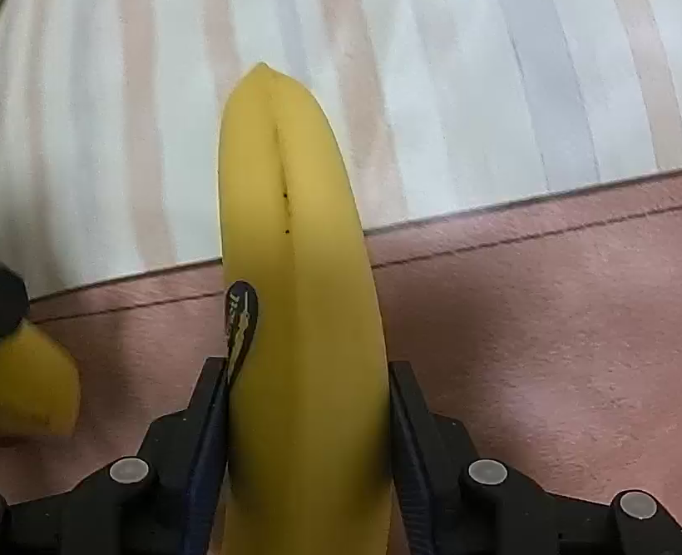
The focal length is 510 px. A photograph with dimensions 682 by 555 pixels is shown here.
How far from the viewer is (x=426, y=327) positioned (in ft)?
0.570

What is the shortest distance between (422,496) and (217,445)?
4.1 centimetres

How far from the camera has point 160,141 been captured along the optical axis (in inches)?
7.18

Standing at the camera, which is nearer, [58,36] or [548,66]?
[548,66]

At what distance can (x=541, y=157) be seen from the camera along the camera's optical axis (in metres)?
0.168

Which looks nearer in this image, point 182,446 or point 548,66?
point 182,446

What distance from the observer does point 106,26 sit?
0.187m

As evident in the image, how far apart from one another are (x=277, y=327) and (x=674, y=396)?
14.9 centimetres

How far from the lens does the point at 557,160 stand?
0.548 feet

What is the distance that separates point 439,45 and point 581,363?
123 millimetres

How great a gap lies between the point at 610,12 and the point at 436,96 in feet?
0.269

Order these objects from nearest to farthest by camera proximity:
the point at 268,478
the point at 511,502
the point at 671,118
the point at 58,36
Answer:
the point at 511,502 → the point at 268,478 → the point at 671,118 → the point at 58,36

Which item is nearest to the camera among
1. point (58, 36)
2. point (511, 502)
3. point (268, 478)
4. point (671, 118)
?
point (511, 502)

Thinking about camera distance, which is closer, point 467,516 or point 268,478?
point 467,516

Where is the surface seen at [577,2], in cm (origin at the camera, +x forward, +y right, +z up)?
(16.2, 9.3, 10.2)

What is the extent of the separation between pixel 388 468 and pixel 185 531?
0.156 ft

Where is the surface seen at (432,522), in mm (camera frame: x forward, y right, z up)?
(74, 15, -38)

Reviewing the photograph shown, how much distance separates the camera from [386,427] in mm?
104

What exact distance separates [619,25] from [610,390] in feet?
0.445

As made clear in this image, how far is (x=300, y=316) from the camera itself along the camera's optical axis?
0.327 feet

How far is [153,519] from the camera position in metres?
0.071

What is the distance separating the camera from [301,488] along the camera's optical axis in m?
0.096

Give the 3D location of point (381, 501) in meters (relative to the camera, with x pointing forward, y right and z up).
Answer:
(0.103, 0.009, -0.048)
